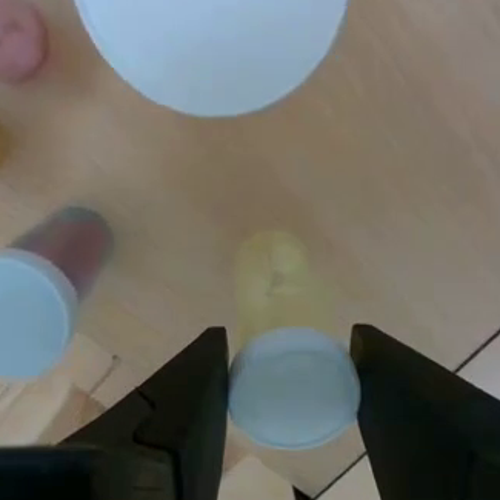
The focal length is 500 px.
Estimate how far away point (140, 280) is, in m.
0.161
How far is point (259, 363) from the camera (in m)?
0.092
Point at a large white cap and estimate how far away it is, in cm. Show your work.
Location: (214, 43)
Edge pixels: (100, 49), (328, 49)
Size in pixels = 328 - 100 = 228 px
Real size ≈ 3.7 cm
Depth = focal length * real size / size in pixels = 500 * 3.7 / 228 = 8.1 cm
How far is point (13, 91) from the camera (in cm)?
14.2
